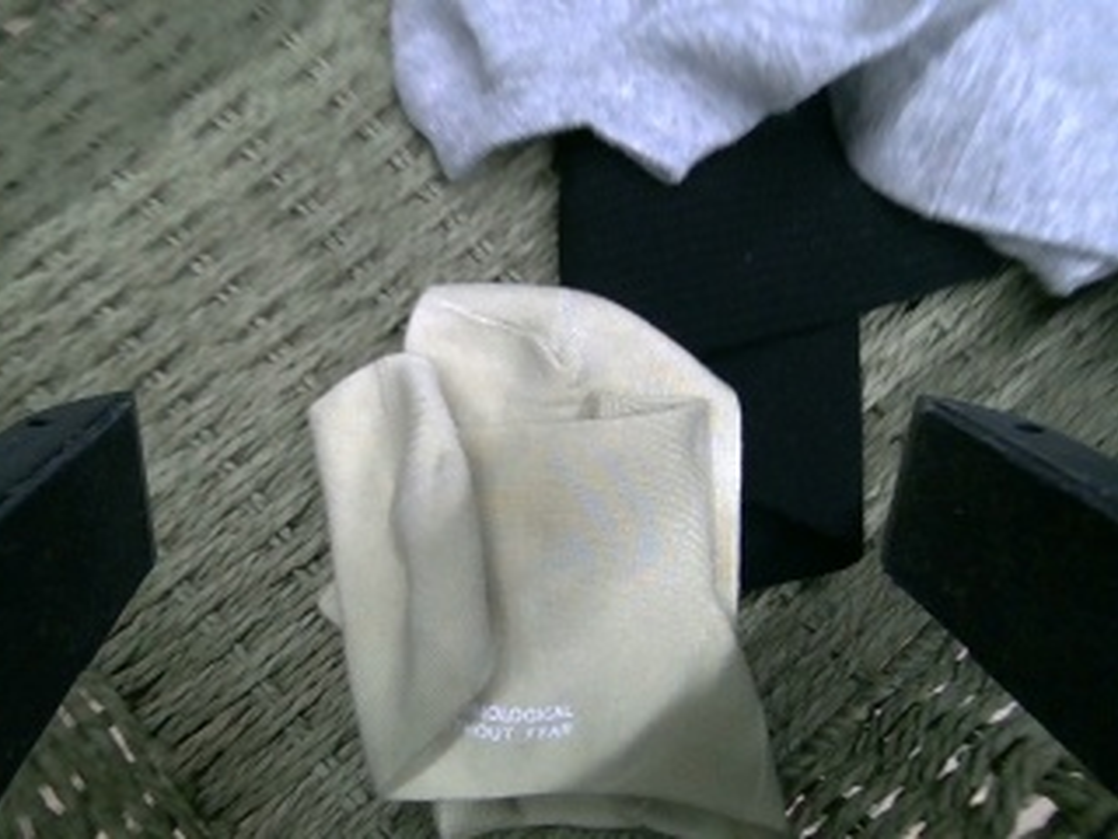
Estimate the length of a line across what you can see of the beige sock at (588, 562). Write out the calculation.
Physical size ~ 8.4 cm
Edge pixels: (338, 592), (734, 546)
Size in the image = sqrt((734 - 338)**2 + (592 - 546)**2) = 399 px
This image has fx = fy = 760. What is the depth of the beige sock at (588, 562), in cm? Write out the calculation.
Distance = focal length * physical size / size in the image = 760 * 8.4 / 399 = 16.0 cm
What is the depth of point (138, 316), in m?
0.186
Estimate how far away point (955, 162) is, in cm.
15.9
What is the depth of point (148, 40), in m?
0.190
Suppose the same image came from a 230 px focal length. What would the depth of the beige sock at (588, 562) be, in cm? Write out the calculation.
Distance = focal length * physical size / size in the image = 230 * 8.4 / 399 = 4.8 cm
